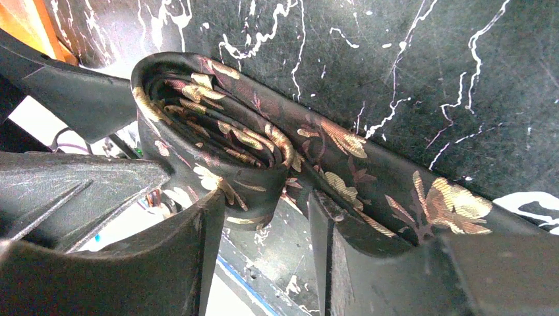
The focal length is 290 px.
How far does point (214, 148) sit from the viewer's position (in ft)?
0.47

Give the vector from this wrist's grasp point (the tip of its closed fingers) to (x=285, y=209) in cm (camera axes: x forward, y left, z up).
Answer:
(4.3, -1.2, -1.5)

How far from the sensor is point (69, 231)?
14.6 centimetres

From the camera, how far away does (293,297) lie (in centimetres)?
25.8

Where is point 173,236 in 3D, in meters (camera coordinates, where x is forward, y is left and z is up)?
(0.083, 0.031, -0.022)

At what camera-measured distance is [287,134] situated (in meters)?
0.15

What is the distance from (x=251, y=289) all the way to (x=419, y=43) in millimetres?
311

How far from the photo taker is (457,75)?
0.09m

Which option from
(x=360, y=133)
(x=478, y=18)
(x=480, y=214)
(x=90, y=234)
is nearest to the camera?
(x=478, y=18)

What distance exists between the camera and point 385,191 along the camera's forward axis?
12.4cm

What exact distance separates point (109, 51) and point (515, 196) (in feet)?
1.01

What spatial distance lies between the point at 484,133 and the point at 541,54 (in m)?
0.03

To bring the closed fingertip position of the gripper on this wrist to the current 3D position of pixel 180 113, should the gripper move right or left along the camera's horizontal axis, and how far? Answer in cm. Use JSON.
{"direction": "left", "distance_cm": 5.0}

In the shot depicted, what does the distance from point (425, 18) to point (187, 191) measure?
129mm

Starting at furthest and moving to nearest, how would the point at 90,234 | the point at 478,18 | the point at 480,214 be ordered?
1. the point at 90,234
2. the point at 480,214
3. the point at 478,18

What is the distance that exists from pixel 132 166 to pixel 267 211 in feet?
0.23

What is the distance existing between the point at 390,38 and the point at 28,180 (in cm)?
15.9

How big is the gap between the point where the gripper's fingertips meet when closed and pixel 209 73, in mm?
78

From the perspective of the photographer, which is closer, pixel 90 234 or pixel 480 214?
pixel 480 214

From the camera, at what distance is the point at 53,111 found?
201 millimetres

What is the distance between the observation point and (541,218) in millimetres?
93

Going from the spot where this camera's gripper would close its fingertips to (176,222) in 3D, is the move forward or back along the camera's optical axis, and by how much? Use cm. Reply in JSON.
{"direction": "back", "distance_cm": 5.2}

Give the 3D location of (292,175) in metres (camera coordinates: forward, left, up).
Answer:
(0.159, -0.007, -0.008)

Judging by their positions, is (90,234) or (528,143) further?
(90,234)

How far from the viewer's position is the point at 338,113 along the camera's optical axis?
0.13 meters

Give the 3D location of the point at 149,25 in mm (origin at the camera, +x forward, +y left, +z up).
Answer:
(191, 88, 92)

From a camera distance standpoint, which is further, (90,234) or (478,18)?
(90,234)
